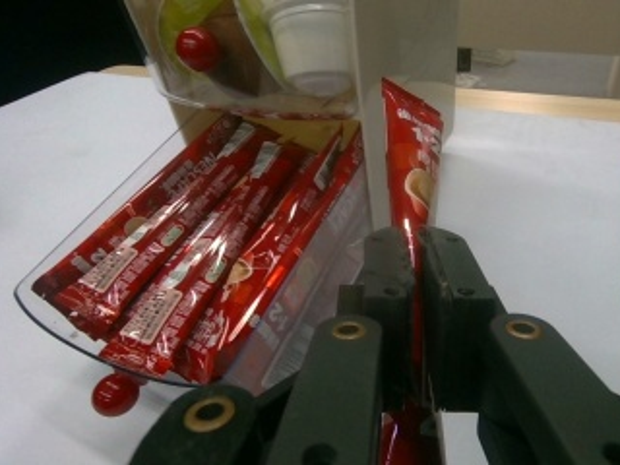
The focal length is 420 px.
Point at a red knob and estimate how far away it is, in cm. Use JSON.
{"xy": [198, 53], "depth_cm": 16.9}
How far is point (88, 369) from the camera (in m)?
0.22
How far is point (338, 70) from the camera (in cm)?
18.1
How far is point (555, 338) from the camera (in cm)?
6.9
